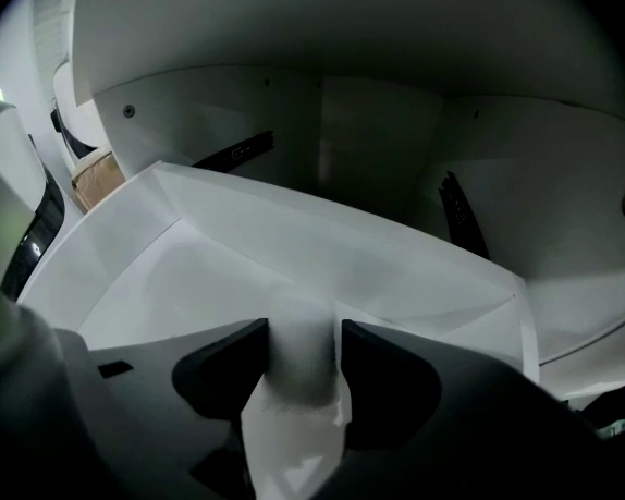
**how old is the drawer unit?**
Can't tell its age from the photo.

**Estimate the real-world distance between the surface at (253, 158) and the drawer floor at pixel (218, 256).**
25.6 centimeters

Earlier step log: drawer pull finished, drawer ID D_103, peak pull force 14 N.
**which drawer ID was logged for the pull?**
The logged drawer ID was D_103.

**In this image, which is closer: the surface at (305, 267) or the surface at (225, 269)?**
the surface at (305, 267)

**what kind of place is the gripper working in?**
inside an open white drawer

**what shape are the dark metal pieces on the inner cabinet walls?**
long narrow strips

